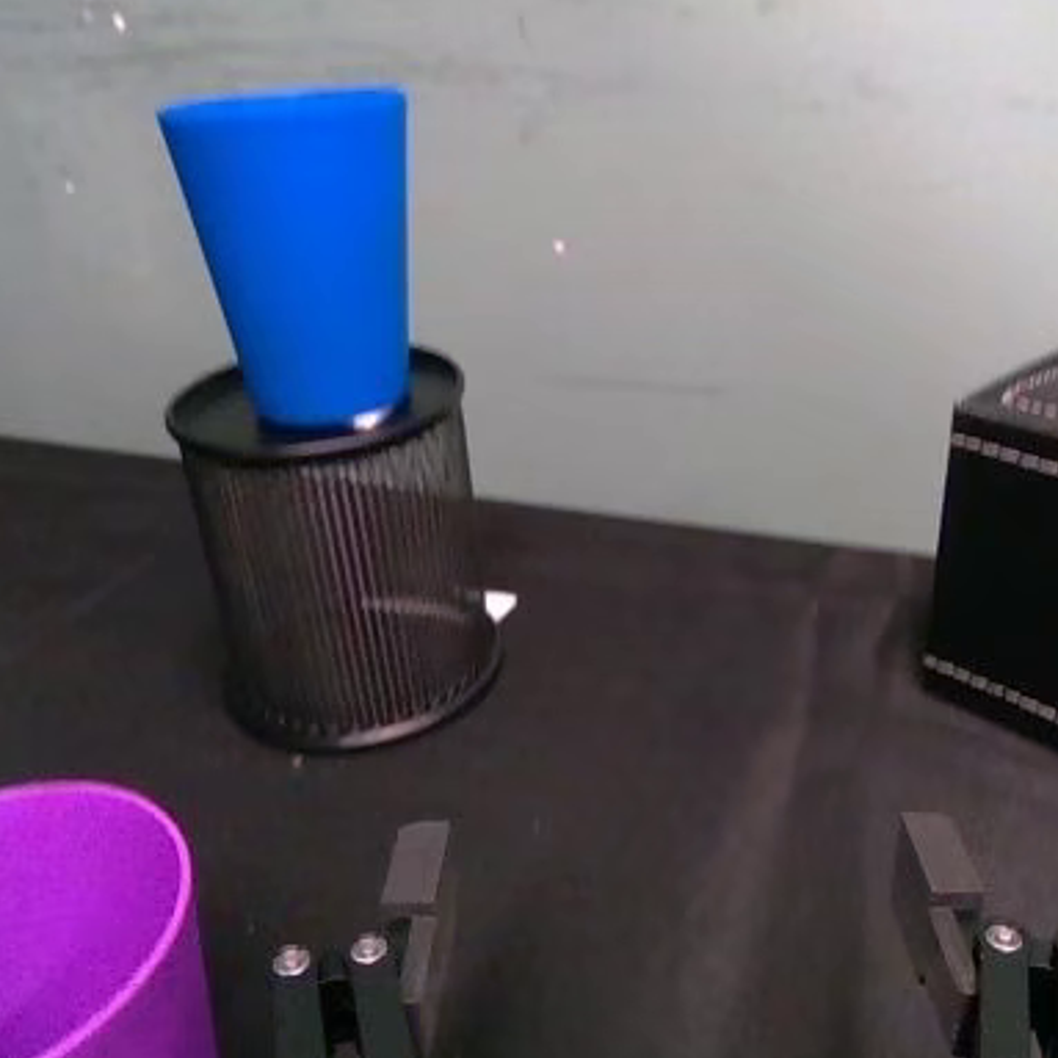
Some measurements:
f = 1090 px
gripper aperture needed for the blue cup? Use cm.
Answer:
4.9 cm
What's the overall length of the blue cup? Use cm.
Answer:
9.5 cm
